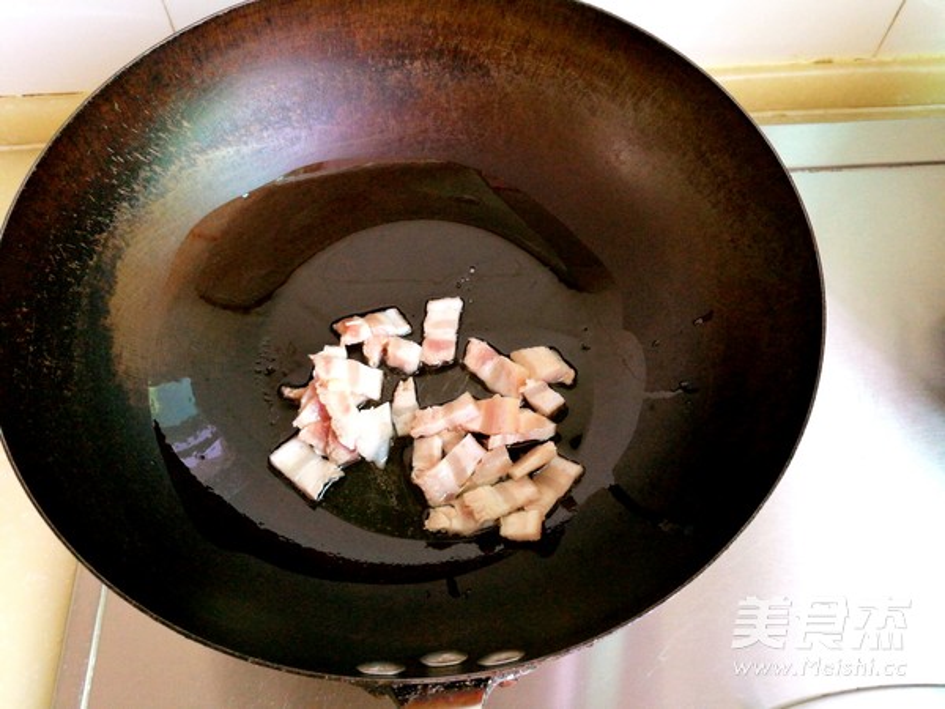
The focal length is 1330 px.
(1) Estimate the distance from the camera to the raw meat piece located at (500, 498). Use inches.
Solution: 21 inches
(2) Based on this photo, what's the distance between the raw meat piece located at (500, 498) and the sliced pork belly located at (449, 471)? Use inches.
Solution: 1 inch
